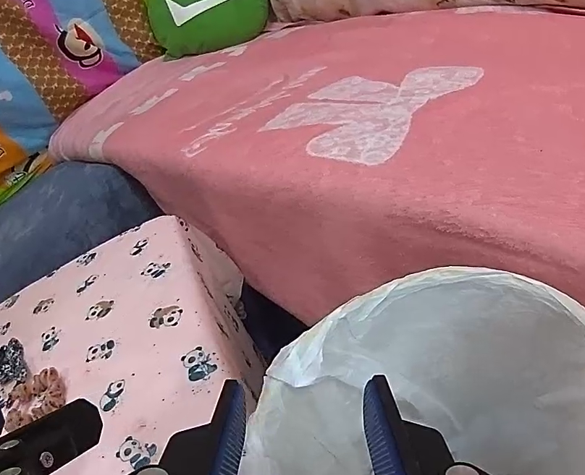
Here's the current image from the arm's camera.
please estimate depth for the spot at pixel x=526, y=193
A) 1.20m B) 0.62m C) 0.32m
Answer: C)
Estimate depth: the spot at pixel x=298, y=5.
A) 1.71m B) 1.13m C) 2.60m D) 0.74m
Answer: B)
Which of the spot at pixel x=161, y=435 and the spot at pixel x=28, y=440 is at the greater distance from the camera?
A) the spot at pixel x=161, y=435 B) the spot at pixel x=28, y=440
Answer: A)
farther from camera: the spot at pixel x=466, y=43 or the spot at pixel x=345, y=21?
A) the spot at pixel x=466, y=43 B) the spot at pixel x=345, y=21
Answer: B)
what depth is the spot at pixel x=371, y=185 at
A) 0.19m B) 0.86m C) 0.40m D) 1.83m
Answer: C)
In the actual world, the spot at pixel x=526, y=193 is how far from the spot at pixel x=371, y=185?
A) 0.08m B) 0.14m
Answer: B)
